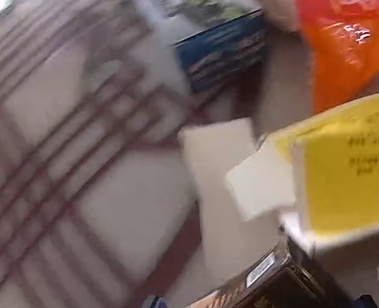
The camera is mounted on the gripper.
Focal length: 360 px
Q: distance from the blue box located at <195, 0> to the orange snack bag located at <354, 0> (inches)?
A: About 2.9 in, straight-line.
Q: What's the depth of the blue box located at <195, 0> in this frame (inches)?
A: It's 6.6 in away.
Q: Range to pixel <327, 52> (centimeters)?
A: I'd estimate 14.3 cm.
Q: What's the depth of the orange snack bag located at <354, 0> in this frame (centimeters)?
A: Looks like 13.0 cm.
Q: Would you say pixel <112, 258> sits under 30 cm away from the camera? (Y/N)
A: Y.
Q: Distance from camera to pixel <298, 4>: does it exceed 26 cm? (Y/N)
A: N.
